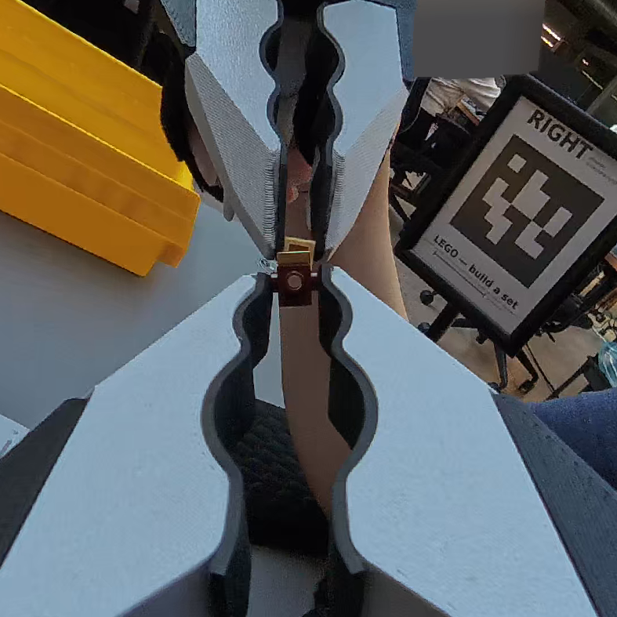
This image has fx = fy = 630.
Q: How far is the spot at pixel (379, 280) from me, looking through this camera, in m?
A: 0.354 m
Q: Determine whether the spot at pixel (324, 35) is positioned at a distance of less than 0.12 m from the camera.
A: nope
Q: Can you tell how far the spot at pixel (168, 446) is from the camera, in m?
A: 0.086 m
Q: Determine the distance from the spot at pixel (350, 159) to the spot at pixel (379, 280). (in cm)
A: 19.3 cm
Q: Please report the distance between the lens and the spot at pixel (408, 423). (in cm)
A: 9.0 cm
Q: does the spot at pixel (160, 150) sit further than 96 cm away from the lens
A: nope
